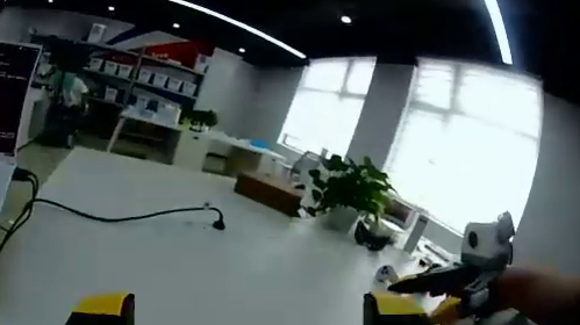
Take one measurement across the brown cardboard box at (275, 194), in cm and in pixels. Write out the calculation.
Physical size ≈ 30.8 cm
Opposite edges: (237, 177), (300, 205)
Size in pixels = √((300 − 237)² + (205 − 177)²) = 69 px
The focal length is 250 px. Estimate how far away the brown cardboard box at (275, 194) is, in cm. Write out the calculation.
Distance from the camera = focal length × physical size ÷ size in pixels = 250 × 30.8 ÷ 69 = 111.6 cm
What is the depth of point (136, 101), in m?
4.84
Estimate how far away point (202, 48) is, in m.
5.33
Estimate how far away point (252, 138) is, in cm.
586.6
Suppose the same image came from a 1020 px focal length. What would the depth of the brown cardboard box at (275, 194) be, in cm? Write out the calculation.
Distance from the camera = focal length × physical size ÷ size in pixels = 1020 × 30.8 ÷ 69 = 455.3 cm
